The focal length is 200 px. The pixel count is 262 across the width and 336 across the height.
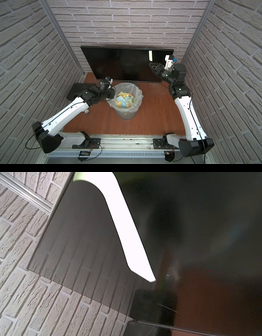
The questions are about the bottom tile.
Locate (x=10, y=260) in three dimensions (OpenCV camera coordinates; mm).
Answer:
(-448, 18, 759)

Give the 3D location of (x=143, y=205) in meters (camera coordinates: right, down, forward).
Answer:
(0.008, -0.029, 0.128)

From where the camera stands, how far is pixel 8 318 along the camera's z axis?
72.0 cm

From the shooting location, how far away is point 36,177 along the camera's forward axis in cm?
74.0

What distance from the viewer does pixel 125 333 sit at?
0.87 m

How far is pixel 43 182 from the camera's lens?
742mm

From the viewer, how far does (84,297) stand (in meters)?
0.86

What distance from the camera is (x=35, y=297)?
773 millimetres

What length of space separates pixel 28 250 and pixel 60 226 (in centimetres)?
68.4

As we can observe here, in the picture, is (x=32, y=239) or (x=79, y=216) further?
(x=32, y=239)

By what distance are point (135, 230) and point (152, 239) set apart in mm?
16

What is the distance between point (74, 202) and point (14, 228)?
2.503ft

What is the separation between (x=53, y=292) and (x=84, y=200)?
737 mm

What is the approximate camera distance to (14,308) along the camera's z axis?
73.4 centimetres

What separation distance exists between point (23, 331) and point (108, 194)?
765mm

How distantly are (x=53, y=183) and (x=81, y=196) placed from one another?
66.7 cm

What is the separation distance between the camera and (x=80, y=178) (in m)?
0.12

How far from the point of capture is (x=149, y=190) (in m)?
0.11

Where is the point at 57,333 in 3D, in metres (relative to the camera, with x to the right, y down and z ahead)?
(-0.279, 0.277, 0.793)
